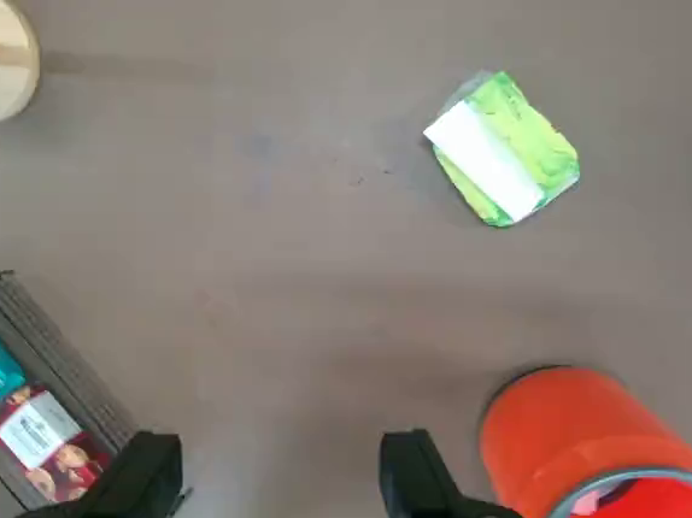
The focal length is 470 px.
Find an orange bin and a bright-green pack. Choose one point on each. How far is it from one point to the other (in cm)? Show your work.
Orange bin: at (575, 447), depth ≈ 39.1 cm
Bright-green pack: at (503, 147), depth ≈ 45.5 cm
Difference across the image ≈ 27.6 cm
Depth difference = 45.5 - 39.1 = 6.4 cm
Distance = √(difference across the image² + depth difference²) = √(27.6² + 6.4²) = 28.3 cm
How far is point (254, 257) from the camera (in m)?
0.58
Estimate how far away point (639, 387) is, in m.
0.53
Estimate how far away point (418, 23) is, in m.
0.50
